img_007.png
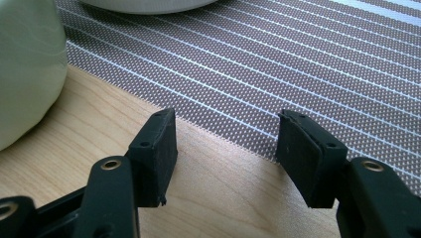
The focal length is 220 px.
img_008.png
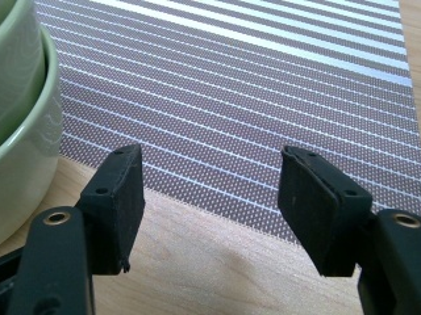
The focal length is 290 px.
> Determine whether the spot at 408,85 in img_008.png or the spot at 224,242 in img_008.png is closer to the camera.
The spot at 224,242 in img_008.png
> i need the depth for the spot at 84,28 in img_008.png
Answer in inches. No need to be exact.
About 9 inches
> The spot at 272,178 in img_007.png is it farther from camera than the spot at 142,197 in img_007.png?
Yes
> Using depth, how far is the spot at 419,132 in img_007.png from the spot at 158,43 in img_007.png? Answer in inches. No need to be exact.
About 6 inches
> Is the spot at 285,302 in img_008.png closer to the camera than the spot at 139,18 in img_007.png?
Yes
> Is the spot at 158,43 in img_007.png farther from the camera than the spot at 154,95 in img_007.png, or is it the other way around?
The spot at 158,43 in img_007.png
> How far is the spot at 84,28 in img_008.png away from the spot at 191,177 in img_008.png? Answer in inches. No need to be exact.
About 6 inches
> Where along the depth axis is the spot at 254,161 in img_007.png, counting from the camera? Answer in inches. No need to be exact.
About 4 inches
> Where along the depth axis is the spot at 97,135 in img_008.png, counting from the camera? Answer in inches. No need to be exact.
About 6 inches
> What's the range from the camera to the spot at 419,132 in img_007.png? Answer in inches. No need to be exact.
About 5 inches
